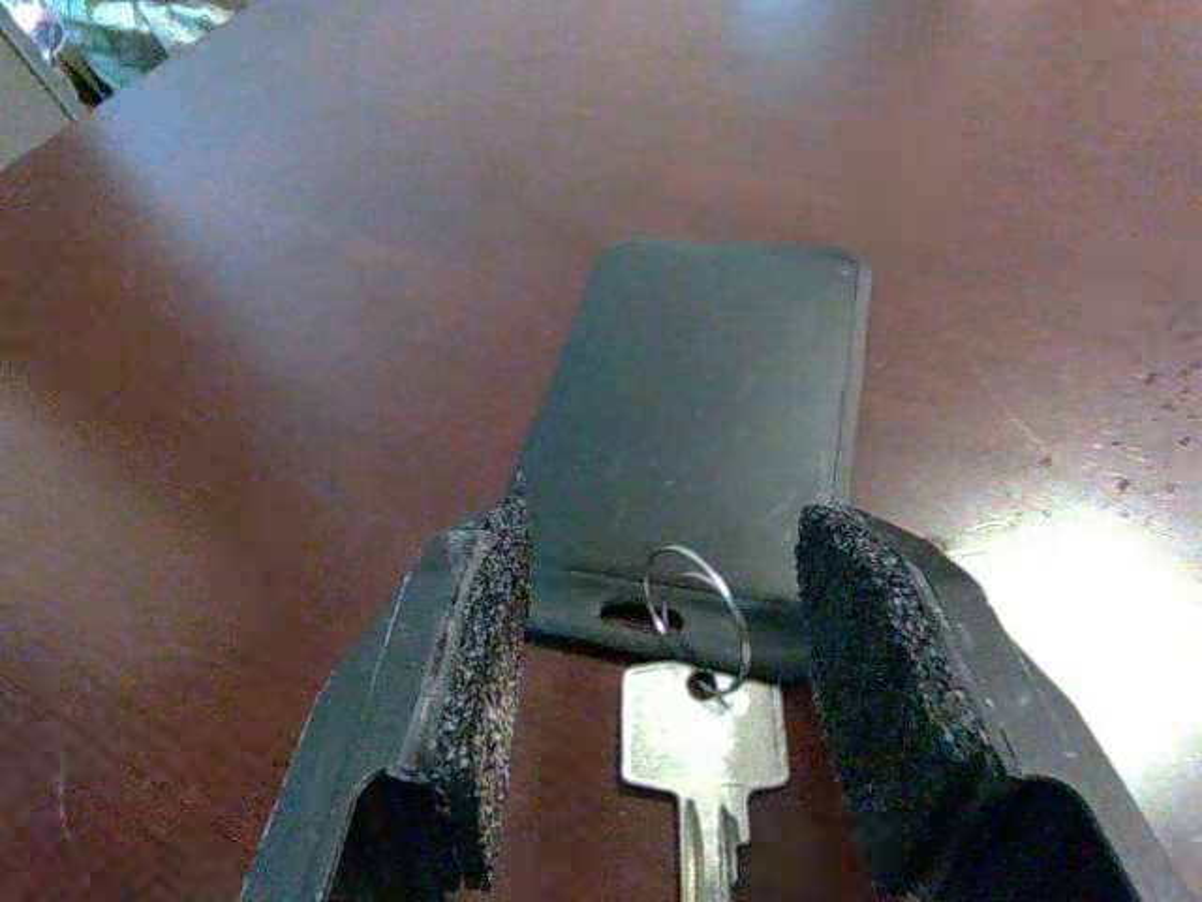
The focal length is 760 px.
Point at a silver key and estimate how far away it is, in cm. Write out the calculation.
Position in the image: (701, 754)
Edges: (624, 782), (787, 782)
Apparent size = 787 - 624 = 163 px
Physical size ~ 2.3 cm
Distance from the camera = focal length * physical size / apparent size = 760 * 2.3 / 163 = 10.7 cm
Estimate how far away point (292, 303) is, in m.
0.206
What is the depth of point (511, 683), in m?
0.091
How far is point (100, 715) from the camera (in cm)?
13.9
